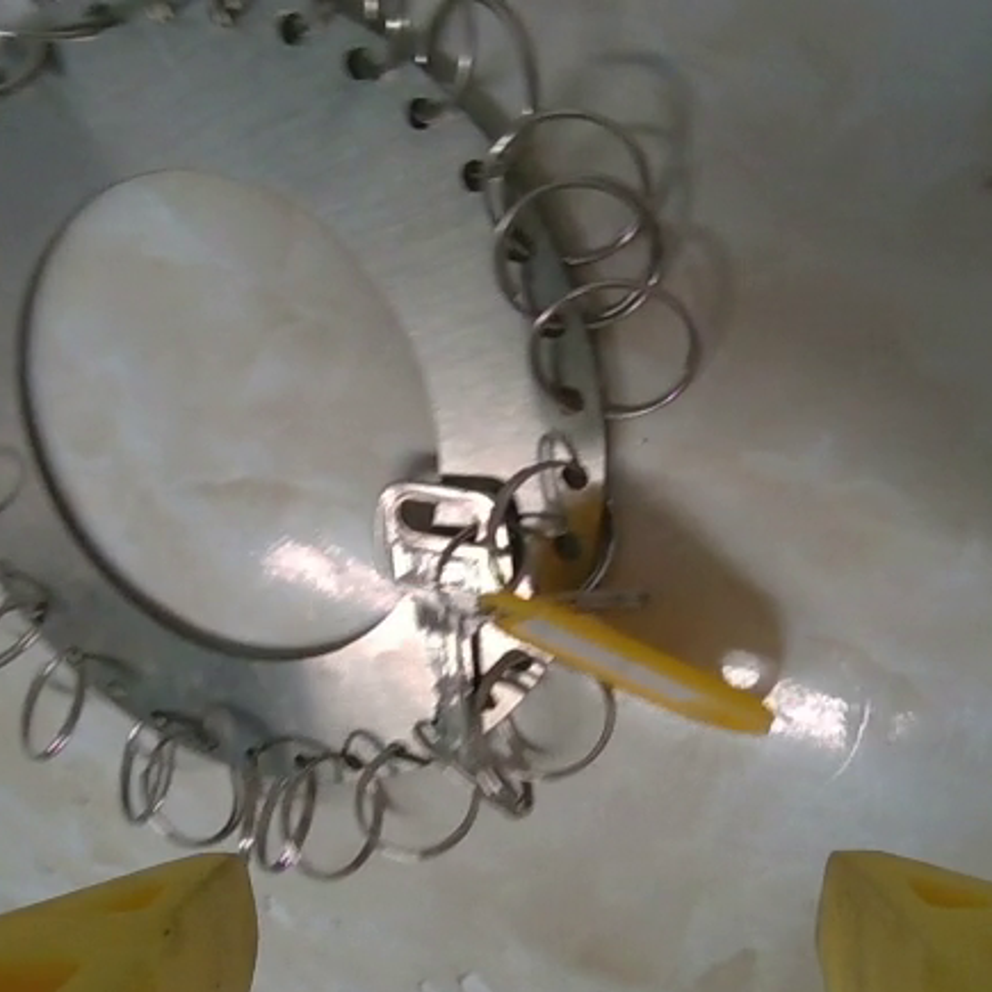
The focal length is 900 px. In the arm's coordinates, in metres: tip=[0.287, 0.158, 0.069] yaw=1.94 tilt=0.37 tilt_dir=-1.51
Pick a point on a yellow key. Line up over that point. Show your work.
Yellow key: at (580, 639)
Where the gripper would land: (639, 698)
Offset right in the image ≈ -0.008 m
Offset up in the image ≈ 0.009 m
Image right, in the arm's axes = (cos(yaw), sin(yaw)) = (cos(1.94), sin(1.94)) = (-0.361, 0.933)
Image up, in the arm's axes = (-sin(yaw), cos(yaw)) = (-0.933, -0.361)
Move = offset right × image right + offset up × image up = -0.008 × (-0.361, 0.933) + 0.009 × (-0.933, -0.361) = (-0.006, -0.011) m
Goal = tip + move = (0.287, 0.158) + (-0.006, -0.011) = (0.281, 0.147) m
Length of the move = √((-0.006)² + (-0.011)²) = 0.013 m
Lined up before the move (within 0.02 m)? 0.013 < 0.02, so yes
